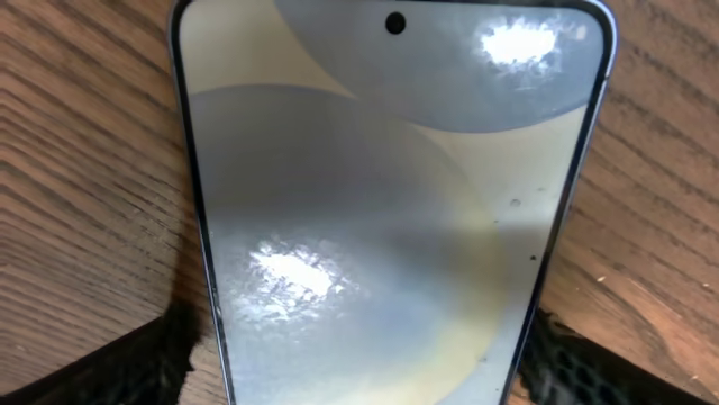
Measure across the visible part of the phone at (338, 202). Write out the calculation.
True size ≈ 7.7 cm
Edge pixels: (196, 202), (569, 202)
Size in the image = 569 - 196 = 373 px
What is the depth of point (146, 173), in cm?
7.8
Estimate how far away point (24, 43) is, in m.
0.067
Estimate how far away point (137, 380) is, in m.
0.076
